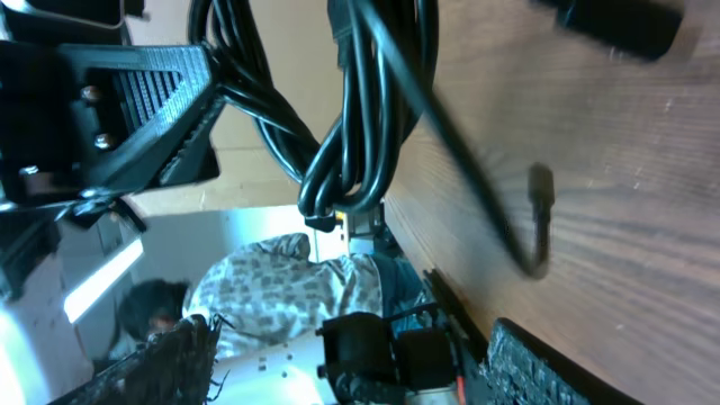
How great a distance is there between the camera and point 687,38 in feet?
0.515

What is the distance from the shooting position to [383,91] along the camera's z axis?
0.113 meters

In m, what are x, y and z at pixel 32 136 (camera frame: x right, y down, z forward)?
(-0.139, -0.027, 0.154)

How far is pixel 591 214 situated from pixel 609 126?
0.053 metres

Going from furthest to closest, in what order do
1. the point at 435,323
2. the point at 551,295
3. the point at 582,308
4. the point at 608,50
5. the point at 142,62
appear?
the point at 435,323 > the point at 551,295 > the point at 582,308 > the point at 608,50 > the point at 142,62

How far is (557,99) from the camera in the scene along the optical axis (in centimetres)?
24.1

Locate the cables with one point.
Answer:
(360,124)

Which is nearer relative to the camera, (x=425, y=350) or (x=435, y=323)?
(x=425, y=350)

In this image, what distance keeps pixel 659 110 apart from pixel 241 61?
191mm

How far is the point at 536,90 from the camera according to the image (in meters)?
0.264

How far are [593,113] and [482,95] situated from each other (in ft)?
0.465

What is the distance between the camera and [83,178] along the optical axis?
0.160 m

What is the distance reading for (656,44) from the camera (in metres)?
0.171

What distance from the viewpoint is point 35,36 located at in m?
0.161

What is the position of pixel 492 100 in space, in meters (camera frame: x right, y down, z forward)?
(0.122, -0.090, 0.328)

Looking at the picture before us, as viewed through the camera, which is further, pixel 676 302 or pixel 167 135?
pixel 676 302

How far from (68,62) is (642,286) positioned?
11.41 inches

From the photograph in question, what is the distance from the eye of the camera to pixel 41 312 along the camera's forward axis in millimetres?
288
